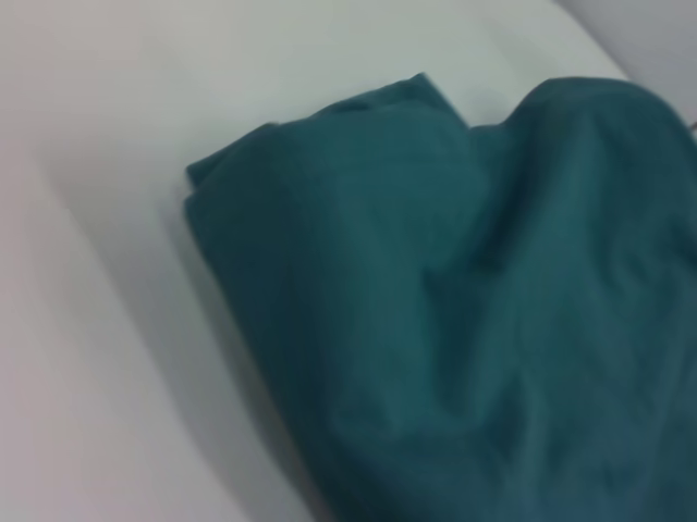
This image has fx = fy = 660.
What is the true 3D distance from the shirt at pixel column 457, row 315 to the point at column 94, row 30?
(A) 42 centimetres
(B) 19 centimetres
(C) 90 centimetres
B
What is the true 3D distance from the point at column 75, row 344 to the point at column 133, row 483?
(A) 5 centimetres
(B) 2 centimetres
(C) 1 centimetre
A
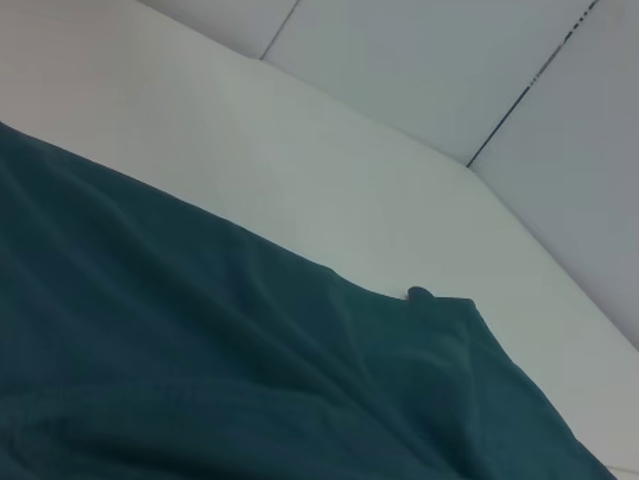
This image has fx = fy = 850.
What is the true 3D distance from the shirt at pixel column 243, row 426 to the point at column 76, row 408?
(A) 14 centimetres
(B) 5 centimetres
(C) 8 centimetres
C
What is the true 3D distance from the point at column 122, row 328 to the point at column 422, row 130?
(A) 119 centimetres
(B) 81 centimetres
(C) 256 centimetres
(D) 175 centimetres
B
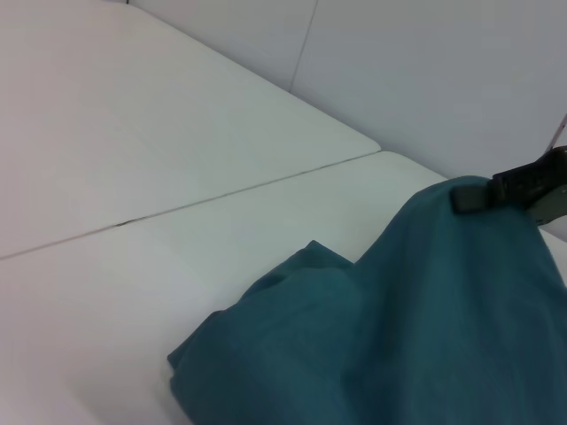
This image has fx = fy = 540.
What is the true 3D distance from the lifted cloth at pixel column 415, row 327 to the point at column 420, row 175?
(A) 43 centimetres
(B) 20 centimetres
A
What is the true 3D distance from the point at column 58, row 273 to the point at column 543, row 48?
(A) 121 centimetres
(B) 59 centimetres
B
